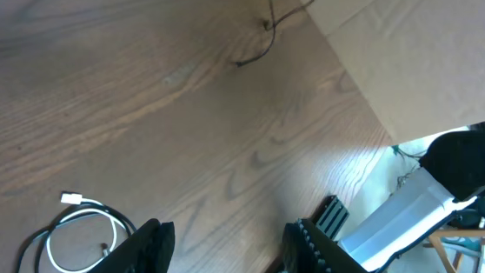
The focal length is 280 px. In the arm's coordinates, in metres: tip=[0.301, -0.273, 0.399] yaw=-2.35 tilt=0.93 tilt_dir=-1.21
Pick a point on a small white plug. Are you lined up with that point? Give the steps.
Small white plug: at (72, 198)
Spot straight below the gripper: (98, 238)
Gap right in the image ≈ -0.046 m
Gap up in the image ≈ 0.056 m
Image right, in the arm's axes = (cos(yaw), sin(yaw)) = (cos(-2.35), sin(-2.35)) = (-0.703, -0.711)
Image up, in the arm's axes = (-sin(yaw), cos(yaw)) = (0.711, -0.703)
Move = gap right × image right + gap up × image up = -0.046 × (-0.703, -0.711) + 0.056 × (0.711, -0.703) = (0.072, -0.007) m
Goal = tip + move = (0.301, -0.273) + (0.072, -0.007) = (0.373, -0.280) m
Length of the move = √(0.072² + (-0.007)²) = 0.072 m
Lined up (within 0.02 m)? 0.072 ≥ 0.02, so no
